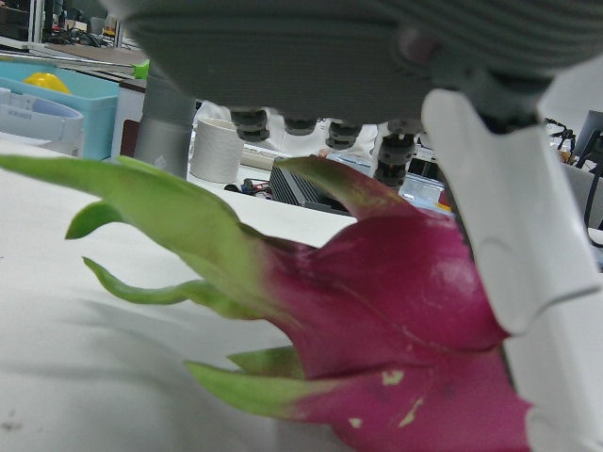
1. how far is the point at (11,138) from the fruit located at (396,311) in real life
The vector from the fruit located at (396,311) to the point at (11,138) has a length of 46.5 cm.
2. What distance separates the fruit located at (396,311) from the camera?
Seen from the camera, the fruit located at (396,311) lies at a depth of 11.3 cm.
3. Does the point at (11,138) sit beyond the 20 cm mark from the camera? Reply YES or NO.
YES
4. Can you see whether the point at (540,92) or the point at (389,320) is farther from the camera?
From the camera's viewpoint, the farther of the point at (540,92) and the point at (389,320) is the point at (389,320).
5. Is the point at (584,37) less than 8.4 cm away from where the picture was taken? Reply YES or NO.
YES
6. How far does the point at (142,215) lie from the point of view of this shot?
The point at (142,215) is at a depth of 12.2 cm.
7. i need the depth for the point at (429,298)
Looking through the camera, the point at (429,298) is about 11.0 cm away.
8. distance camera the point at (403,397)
The photo places the point at (403,397) at a depth of 11.7 cm.
